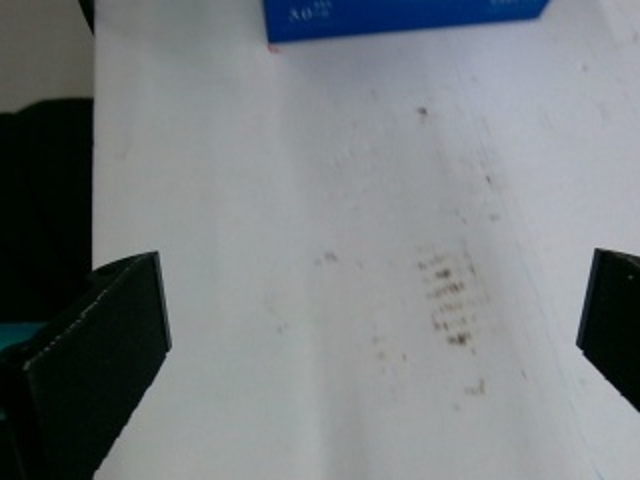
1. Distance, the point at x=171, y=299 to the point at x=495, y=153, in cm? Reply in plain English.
Between the point at x=171, y=299 and the point at x=495, y=153, the distance is 26.0 centimeters.
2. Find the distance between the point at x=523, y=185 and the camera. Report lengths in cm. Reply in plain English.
From the viewpoint of this photo, the point at x=523, y=185 is 32.4 centimeters away.
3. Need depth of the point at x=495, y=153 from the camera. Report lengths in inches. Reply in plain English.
In this image, the depth of the point at x=495, y=153 is roughly 13.1 inches.
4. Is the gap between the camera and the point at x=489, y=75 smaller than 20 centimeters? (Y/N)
N
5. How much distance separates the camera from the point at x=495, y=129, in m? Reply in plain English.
Measured from the camera, the point at x=495, y=129 is 0.340 meters away.
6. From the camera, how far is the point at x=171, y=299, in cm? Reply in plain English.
Along the camera's viewing axis, the point at x=171, y=299 is 28.7 centimeters out.
